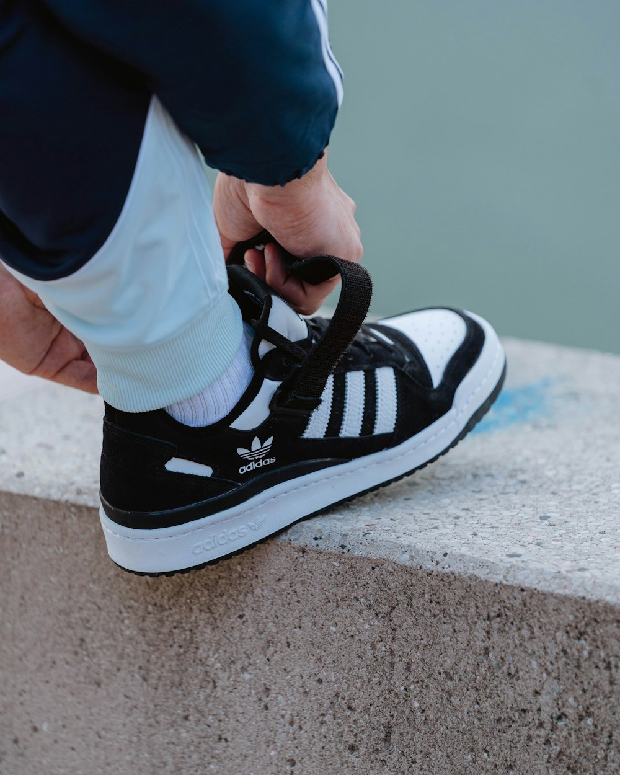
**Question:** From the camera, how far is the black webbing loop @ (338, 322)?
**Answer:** approximately 0.648 metres

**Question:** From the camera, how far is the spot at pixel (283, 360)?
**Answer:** approximately 0.667 metres

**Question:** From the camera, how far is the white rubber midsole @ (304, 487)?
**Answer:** approximately 0.695 metres

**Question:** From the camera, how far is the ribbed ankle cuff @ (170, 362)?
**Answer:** approximately 0.597 metres

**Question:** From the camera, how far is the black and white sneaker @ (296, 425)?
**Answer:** approximately 0.683 metres

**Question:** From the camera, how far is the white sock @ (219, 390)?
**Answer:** approximately 0.641 metres

